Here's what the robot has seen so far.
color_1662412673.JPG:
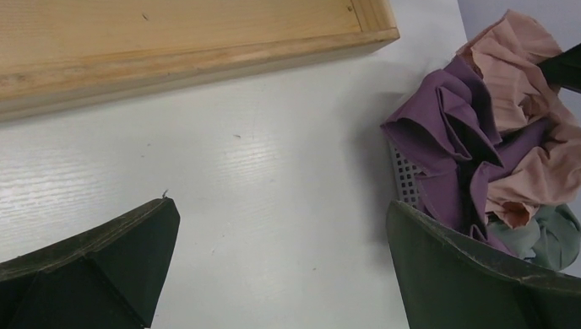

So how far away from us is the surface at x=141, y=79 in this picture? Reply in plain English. The photo places the surface at x=141, y=79 at a depth of 11.1 inches.
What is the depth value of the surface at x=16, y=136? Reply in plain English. The surface at x=16, y=136 sits 10.3 inches from the camera.
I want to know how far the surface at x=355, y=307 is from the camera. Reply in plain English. The distance from the camera to the surface at x=355, y=307 is 17.1 inches.
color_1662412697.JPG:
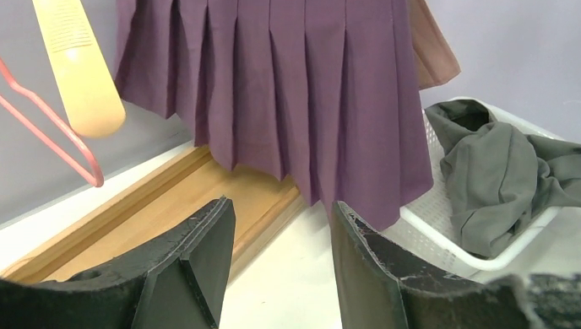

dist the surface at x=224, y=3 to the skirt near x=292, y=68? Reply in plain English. From the surface at x=224, y=3 to the skirt near x=292, y=68 it is 4.7 inches.
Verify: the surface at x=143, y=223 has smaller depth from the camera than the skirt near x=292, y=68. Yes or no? no
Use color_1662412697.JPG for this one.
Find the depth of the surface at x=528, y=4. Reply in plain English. Measured from the camera, the surface at x=528, y=4 is 26.3 inches away.
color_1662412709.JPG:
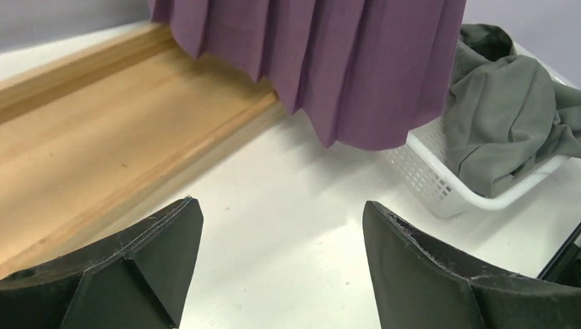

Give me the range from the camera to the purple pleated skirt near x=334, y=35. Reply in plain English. As far as I can tell, the purple pleated skirt near x=334, y=35 is 14.4 inches from the camera.
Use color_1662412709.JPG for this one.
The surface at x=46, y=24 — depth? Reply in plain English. The surface at x=46, y=24 is at a depth of 23.0 inches.
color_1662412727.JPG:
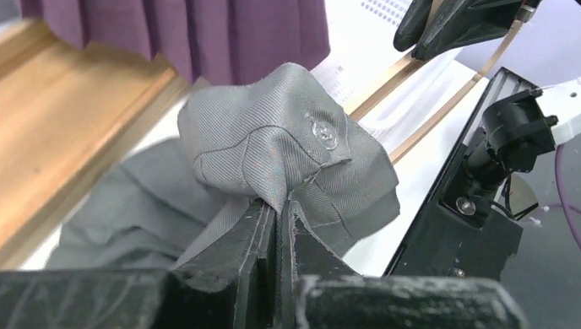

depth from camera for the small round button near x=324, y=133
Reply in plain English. The small round button near x=324, y=133 sits 6.3 inches from the camera.
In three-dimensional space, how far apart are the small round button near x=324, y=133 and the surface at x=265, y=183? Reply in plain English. A string stretched from the small round button near x=324, y=133 to the surface at x=265, y=183 would measure 1.7 inches.
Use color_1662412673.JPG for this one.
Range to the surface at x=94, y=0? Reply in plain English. The z-distance from the camera to the surface at x=94, y=0 is 12.2 inches.
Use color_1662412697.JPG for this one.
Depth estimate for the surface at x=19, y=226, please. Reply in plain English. The estimated depth of the surface at x=19, y=226 from the camera is 24.5 inches.
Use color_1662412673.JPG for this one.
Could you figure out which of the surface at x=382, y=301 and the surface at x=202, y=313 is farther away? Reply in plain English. Measured from the camera, the farther of the surface at x=382, y=301 and the surface at x=202, y=313 is the surface at x=382, y=301.
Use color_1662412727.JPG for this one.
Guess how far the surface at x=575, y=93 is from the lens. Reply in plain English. As far as I can tell, the surface at x=575, y=93 is 17.3 inches from the camera.
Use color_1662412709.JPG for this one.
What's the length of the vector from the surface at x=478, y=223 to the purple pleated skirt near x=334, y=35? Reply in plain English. From the surface at x=478, y=223 to the purple pleated skirt near x=334, y=35 it is 13.4 inches.
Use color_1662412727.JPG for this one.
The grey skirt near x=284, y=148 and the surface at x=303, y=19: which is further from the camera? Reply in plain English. As for the grey skirt near x=284, y=148 and the surface at x=303, y=19, the farther away is the surface at x=303, y=19.
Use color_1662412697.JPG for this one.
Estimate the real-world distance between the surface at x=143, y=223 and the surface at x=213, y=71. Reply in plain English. The surface at x=143, y=223 and the surface at x=213, y=71 sit about 11.4 inches from each other.
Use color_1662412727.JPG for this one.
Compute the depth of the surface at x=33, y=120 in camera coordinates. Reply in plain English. Looking through the camera, the surface at x=33, y=120 is about 19.3 inches away.
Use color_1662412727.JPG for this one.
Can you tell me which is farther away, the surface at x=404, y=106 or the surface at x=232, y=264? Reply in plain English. Depth comparison of the surface at x=404, y=106 and the surface at x=232, y=264: the farther is the surface at x=404, y=106.
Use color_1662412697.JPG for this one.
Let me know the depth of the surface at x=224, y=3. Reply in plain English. The z-distance from the camera to the surface at x=224, y=3 is 17.8 inches.
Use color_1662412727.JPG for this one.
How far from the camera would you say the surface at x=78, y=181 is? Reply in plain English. The range from the camera to the surface at x=78, y=181 is 16.7 inches.
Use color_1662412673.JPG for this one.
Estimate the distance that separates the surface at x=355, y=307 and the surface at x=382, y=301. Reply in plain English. The distance from the surface at x=355, y=307 to the surface at x=382, y=301 is 2.0 inches.
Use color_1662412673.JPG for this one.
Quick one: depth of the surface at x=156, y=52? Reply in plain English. The camera sees the surface at x=156, y=52 at a depth of 13.1 inches.
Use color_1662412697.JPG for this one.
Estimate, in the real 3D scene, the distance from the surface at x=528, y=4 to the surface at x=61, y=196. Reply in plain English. The distance from the surface at x=528, y=4 to the surface at x=61, y=196 is 36.9 inches.
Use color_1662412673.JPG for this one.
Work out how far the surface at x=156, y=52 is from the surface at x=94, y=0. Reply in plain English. Between the surface at x=156, y=52 and the surface at x=94, y=0, the distance is 2.5 inches.
